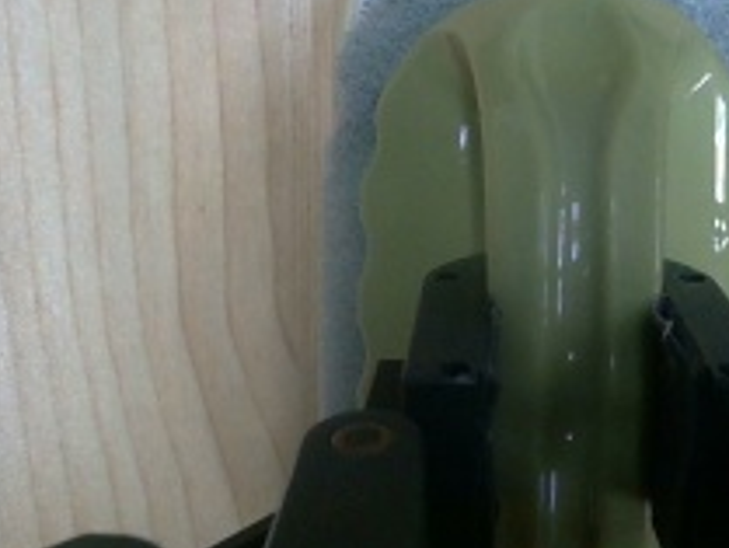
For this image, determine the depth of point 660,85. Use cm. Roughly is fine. Approx. 9 centimeters.
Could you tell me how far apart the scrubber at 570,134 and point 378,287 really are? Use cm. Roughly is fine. Approx. 4 centimeters.
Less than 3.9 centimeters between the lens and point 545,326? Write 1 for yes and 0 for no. 0
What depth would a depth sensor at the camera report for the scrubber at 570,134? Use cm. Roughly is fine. Approx. 9 centimeters.
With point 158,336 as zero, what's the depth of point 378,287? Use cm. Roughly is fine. Approx. -5 centimeters.
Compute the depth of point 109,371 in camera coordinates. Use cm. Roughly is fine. Approx. 15 centimeters.
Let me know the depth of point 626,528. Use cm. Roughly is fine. Approx. 8 centimeters.
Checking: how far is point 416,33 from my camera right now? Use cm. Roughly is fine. Approx. 11 centimeters.
